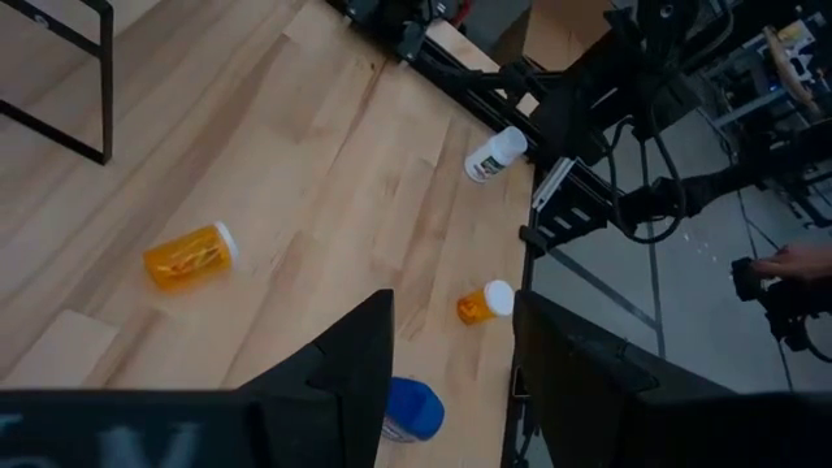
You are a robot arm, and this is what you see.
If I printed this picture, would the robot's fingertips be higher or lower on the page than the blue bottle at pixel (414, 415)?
The robot's fingertips are higher in the picture.
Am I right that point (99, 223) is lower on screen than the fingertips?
No.
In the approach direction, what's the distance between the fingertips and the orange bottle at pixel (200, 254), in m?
I'd say 0.249 m.
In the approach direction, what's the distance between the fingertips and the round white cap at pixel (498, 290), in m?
I'd say 0.374 m.
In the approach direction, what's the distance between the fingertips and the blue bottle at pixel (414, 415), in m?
I'd say 0.200 m.
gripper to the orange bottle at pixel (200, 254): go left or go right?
That's left.
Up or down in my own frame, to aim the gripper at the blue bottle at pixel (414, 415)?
In the end effector's frame, pointing straight at the blue bottle at pixel (414, 415) requires the gripper to move down.
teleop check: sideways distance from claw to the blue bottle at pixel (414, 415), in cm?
Maybe 1.5 cm to the left.
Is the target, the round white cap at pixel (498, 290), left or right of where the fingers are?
right
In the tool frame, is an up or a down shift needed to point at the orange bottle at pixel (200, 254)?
To aim directly at the orange bottle at pixel (200, 254), the end effector must shift, in its own frame, down.
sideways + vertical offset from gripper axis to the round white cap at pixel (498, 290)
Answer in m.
It's 0.087 m to the right and 0.185 m down in the gripper's frame.
